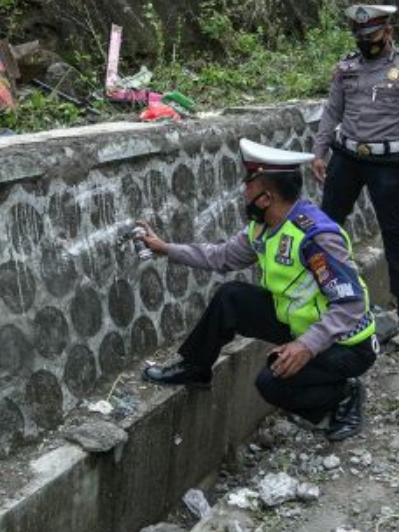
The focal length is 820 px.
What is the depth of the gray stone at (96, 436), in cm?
355.7
